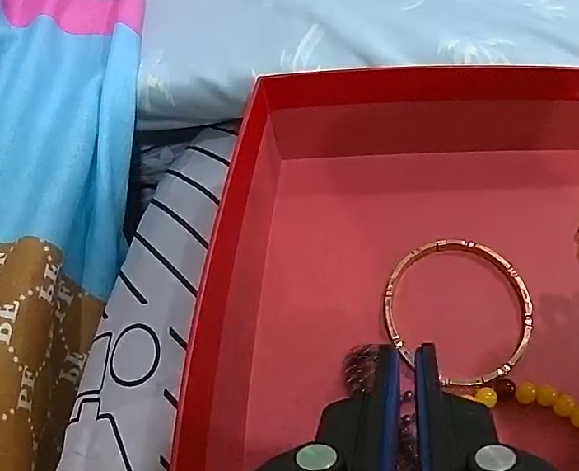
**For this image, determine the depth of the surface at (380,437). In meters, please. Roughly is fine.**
0.09 m.

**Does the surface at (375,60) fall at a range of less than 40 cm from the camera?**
Yes.

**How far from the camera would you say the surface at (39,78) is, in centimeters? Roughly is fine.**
25 cm.

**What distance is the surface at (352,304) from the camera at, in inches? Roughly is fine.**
7 in.

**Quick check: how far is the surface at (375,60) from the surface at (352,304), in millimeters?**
109 mm.

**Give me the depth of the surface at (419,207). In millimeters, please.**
209 mm.

